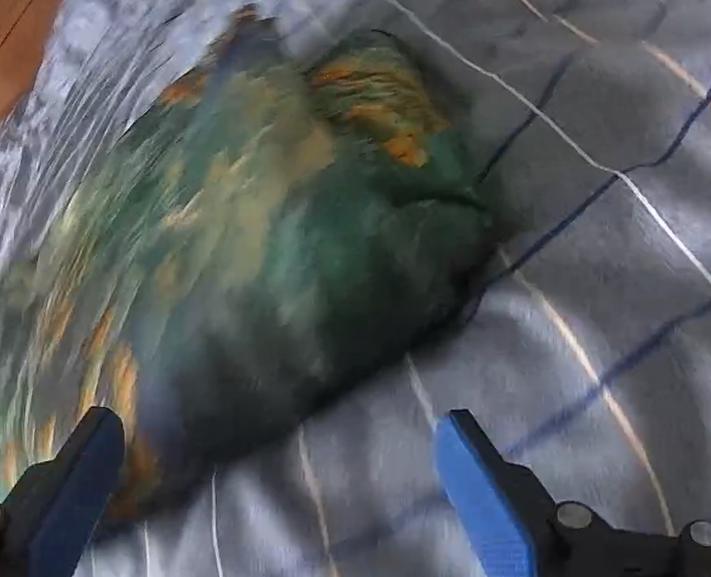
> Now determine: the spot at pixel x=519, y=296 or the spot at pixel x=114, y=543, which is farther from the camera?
spot at pixel x=114, y=543
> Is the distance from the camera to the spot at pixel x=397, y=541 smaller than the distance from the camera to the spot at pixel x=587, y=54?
yes
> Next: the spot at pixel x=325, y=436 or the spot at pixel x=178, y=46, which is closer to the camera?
spot at pixel x=325, y=436
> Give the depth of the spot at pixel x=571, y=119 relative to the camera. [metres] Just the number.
0.159
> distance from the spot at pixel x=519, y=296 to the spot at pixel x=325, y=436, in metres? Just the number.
0.082
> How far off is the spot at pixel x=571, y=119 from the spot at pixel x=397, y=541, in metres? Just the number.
0.151
